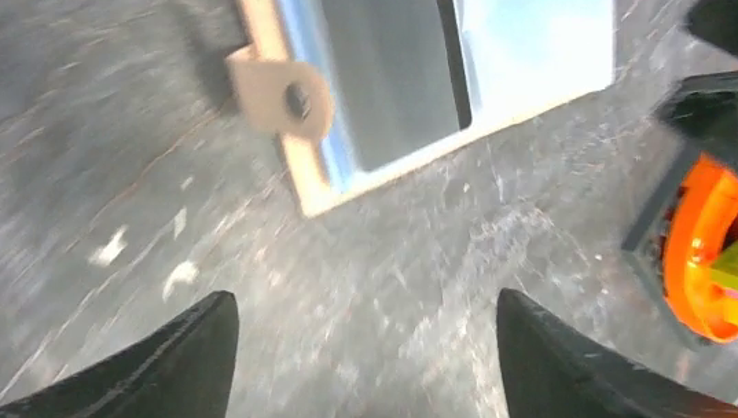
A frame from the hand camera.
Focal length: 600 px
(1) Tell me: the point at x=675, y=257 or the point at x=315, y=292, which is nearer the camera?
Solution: point at x=315, y=292
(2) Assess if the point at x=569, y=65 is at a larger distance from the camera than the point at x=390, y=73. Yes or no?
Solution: yes
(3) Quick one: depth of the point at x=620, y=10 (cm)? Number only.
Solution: 28.4
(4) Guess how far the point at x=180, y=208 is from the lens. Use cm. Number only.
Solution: 19.1
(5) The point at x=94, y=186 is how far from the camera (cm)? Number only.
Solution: 17.6
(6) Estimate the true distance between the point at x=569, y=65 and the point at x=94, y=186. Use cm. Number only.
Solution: 19.9
